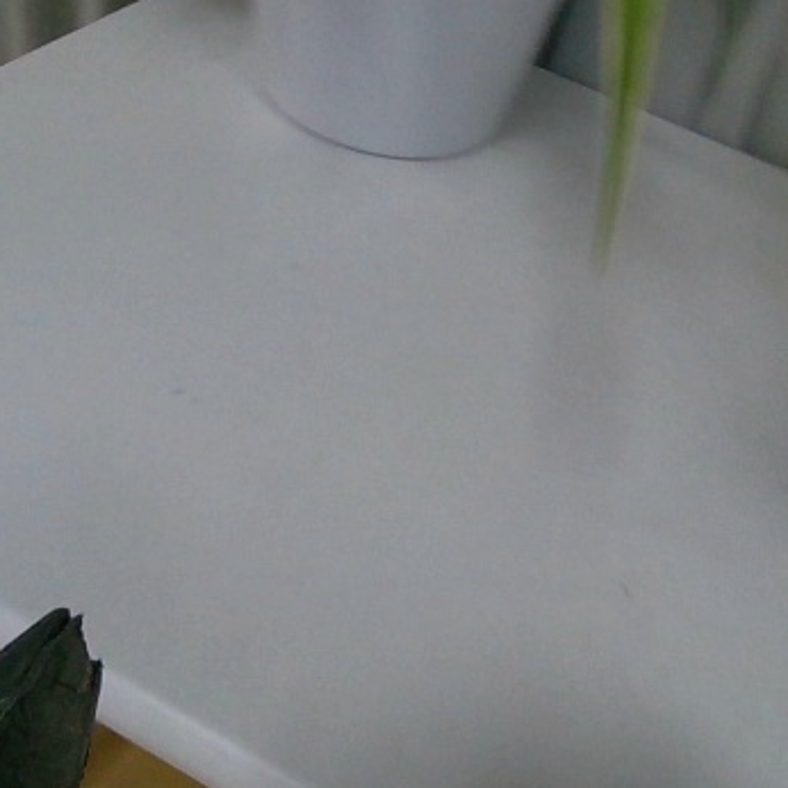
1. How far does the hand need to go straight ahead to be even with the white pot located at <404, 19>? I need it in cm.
37.3 cm
